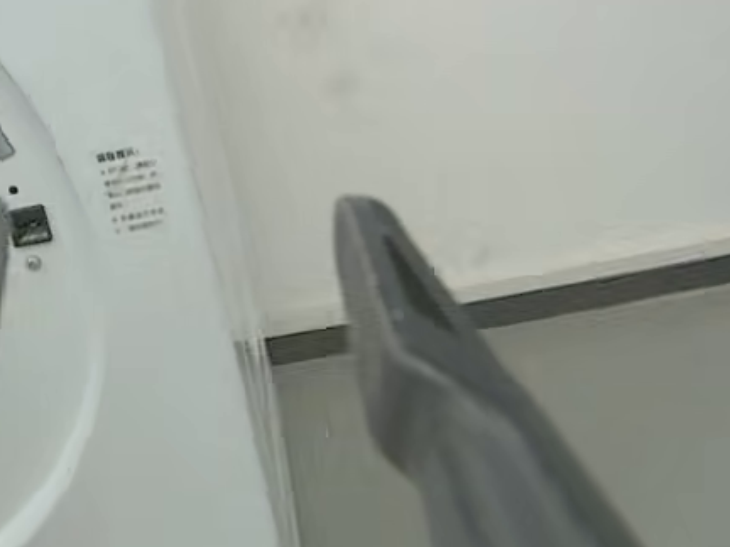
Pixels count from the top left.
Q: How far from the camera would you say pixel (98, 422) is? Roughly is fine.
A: Roughly 48 cm.
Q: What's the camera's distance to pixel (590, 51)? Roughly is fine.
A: Roughly 105 cm.
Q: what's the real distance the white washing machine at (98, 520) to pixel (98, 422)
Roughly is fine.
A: Roughly 7 cm.
